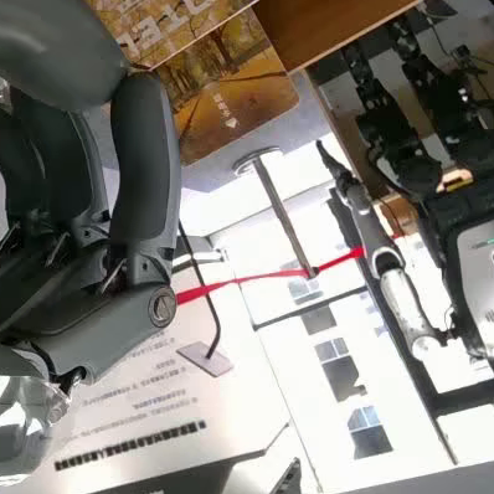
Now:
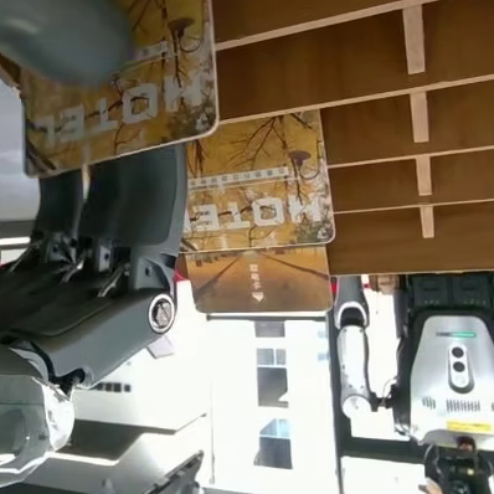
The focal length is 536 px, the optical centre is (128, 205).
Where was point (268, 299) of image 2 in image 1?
[241, 122]
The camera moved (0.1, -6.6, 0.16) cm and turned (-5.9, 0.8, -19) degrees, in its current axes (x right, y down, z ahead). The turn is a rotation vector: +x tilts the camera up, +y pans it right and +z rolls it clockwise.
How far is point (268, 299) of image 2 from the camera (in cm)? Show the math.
In image 1: (241, 122)
Lens distortion: small
Without the rotation = (241, 122) rotated by (5.9, -0.8, 19) degrees = (266, 107)
Shift in y = 107 - 299 = -192 px
Pixels from centre = 107 - 205 = -98 px
Depth = (focal length * move down - pixels from centre * move ahead) / shift = (536 * (-6.6) - (-98) * 0.16) / (-192) = (-3537.6 - (-15.68)) / (-192) = -3521.92 / (-192) = 18.3 cm
